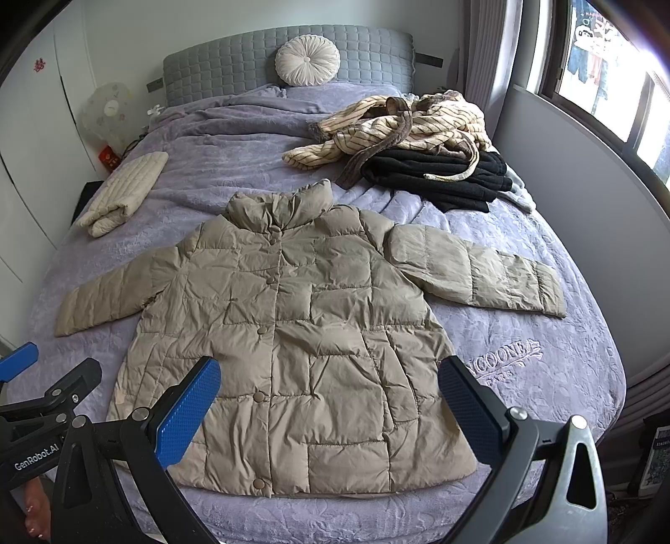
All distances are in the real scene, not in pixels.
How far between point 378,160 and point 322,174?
0.17m

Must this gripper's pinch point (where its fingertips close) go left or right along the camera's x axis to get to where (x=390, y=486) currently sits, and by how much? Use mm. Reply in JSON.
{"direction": "right", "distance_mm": 71}

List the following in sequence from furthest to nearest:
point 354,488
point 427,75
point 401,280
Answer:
point 427,75 → point 401,280 → point 354,488

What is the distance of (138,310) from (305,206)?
400 millimetres

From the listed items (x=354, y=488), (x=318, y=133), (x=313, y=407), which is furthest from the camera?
(x=318, y=133)

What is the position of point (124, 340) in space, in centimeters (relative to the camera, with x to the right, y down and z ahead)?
(-40.4, 11.3, 36.9)

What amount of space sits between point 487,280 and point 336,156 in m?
0.52

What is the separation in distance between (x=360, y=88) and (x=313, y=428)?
157.3 cm

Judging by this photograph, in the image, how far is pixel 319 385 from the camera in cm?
31.3

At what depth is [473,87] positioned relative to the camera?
1.09 meters

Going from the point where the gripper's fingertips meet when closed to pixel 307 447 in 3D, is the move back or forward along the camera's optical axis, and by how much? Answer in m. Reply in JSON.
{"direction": "forward", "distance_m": 0.130}

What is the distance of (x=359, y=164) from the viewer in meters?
0.57

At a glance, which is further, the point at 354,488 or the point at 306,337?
the point at 306,337

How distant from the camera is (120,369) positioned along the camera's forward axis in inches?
12.01

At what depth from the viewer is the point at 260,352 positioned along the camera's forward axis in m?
0.34

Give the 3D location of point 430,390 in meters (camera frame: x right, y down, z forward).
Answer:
(0.133, 0.143, 0.299)

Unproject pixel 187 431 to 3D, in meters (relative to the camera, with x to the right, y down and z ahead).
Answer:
(-0.056, 0.058, 0.075)

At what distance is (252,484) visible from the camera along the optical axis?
22.5 centimetres

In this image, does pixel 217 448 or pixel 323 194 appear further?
pixel 323 194

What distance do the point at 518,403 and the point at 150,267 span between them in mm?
736

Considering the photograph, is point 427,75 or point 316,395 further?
point 427,75

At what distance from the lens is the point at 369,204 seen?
1.867 feet

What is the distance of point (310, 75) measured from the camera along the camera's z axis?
106.7 centimetres

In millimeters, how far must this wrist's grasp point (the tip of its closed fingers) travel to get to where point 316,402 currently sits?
205

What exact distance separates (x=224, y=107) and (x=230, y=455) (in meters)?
1.41

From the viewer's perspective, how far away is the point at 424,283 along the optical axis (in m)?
0.40

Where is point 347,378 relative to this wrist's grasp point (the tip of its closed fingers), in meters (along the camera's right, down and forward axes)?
(0.021, 0.088, 0.187)
